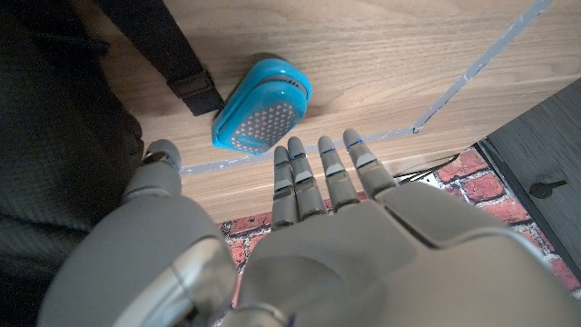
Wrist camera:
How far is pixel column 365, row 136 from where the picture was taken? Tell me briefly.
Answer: Pixel column 365, row 136 is at a depth of 0.277m.
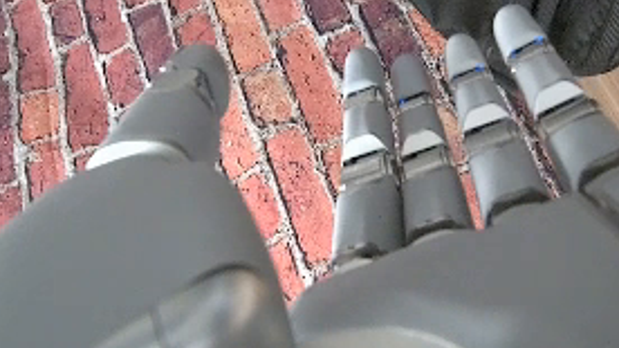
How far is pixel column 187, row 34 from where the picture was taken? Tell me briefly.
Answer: Pixel column 187, row 34 is at a depth of 0.814m.
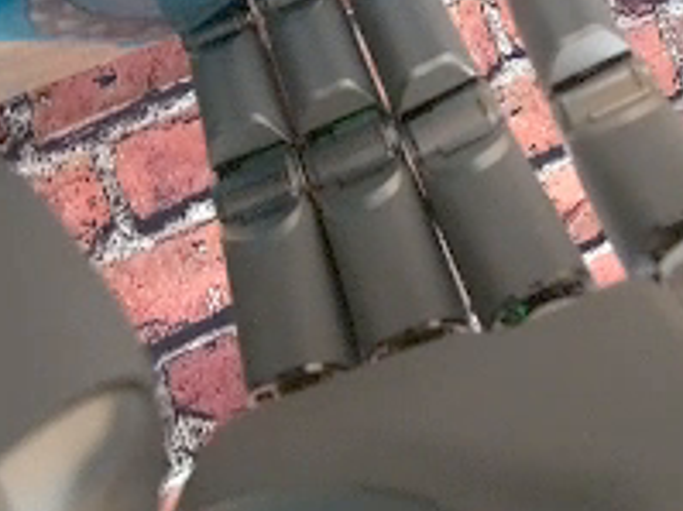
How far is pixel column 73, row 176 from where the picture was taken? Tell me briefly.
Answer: Pixel column 73, row 176 is at a depth of 0.487m.
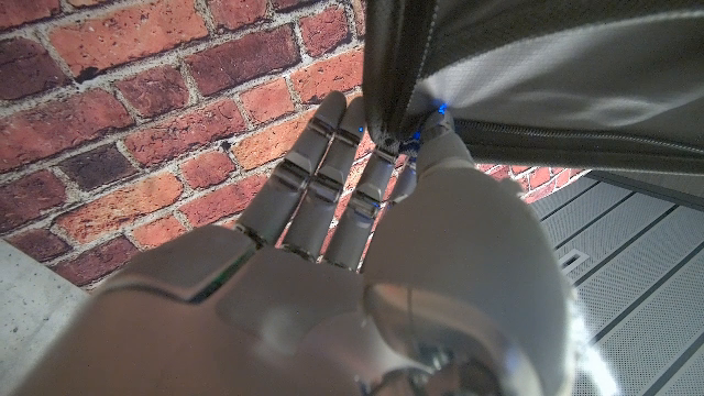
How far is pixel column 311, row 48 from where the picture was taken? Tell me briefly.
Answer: Pixel column 311, row 48 is at a depth of 0.442m.
